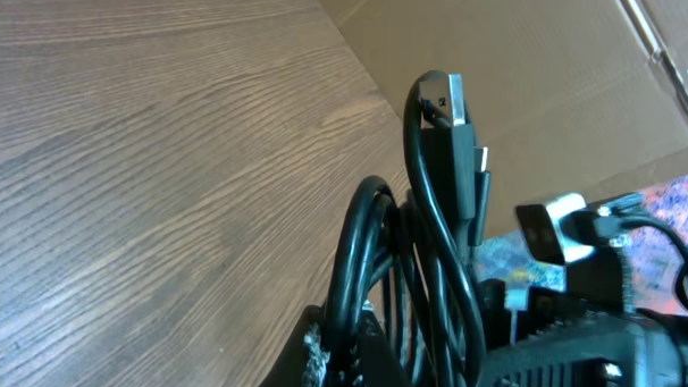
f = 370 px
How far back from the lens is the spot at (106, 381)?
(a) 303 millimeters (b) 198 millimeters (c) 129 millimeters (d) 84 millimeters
(a)
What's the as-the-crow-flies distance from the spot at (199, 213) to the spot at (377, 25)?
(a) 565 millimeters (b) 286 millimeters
(a)
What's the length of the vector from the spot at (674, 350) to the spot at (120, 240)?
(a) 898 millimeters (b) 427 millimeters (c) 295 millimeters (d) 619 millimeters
(b)
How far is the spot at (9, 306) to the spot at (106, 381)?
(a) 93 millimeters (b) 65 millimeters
(a)
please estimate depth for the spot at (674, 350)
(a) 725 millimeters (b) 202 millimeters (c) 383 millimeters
(b)
